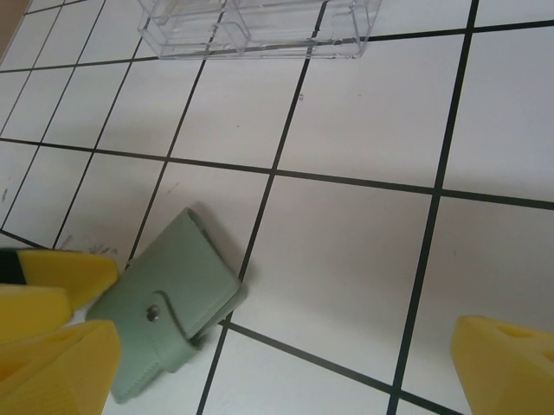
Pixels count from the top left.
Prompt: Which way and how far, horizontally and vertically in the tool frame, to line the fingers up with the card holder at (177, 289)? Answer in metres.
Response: It's 0.062 m to the left and 0.062 m down in the gripper's frame.

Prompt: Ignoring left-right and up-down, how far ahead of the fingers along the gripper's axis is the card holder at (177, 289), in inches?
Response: 3.7 in ahead.

